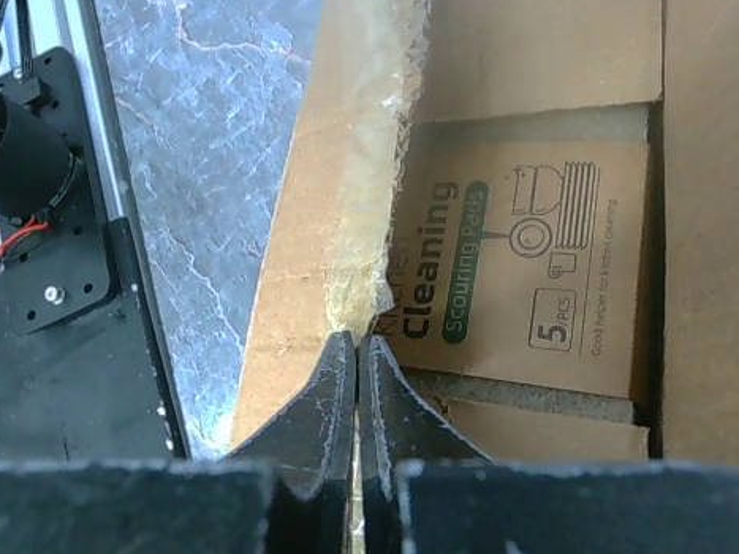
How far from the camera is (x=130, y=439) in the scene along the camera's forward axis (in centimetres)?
33.3

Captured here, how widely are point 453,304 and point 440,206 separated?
0.104ft

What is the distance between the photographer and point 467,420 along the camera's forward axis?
16.9 centimetres

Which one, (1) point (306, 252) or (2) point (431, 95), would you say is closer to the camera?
(1) point (306, 252)

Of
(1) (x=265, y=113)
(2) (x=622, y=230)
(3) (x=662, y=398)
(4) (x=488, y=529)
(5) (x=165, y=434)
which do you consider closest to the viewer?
(4) (x=488, y=529)

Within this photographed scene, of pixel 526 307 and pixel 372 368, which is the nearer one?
pixel 372 368

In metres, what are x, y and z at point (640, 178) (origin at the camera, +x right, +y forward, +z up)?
(0.076, 0.173, 0.028)

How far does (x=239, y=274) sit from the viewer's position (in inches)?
13.62

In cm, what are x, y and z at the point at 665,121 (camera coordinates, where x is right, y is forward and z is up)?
(8.1, 16.7, 4.2)

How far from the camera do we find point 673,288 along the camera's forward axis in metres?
0.152

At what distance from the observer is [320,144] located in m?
0.180

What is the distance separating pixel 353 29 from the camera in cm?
18.1

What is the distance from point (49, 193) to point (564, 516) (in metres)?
0.399

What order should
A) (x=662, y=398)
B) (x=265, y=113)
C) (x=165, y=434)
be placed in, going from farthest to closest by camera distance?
(x=265, y=113) → (x=165, y=434) → (x=662, y=398)

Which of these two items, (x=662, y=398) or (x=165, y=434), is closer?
(x=662, y=398)

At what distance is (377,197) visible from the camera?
0.160m

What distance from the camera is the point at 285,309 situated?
17.1 cm

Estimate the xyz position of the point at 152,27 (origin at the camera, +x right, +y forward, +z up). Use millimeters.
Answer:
(-149, 420, 172)

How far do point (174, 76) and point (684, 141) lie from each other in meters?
0.336

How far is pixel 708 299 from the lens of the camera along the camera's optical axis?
138 millimetres

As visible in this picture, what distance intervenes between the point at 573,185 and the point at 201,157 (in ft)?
0.848

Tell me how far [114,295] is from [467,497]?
36.1cm

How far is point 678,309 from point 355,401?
0.088 meters
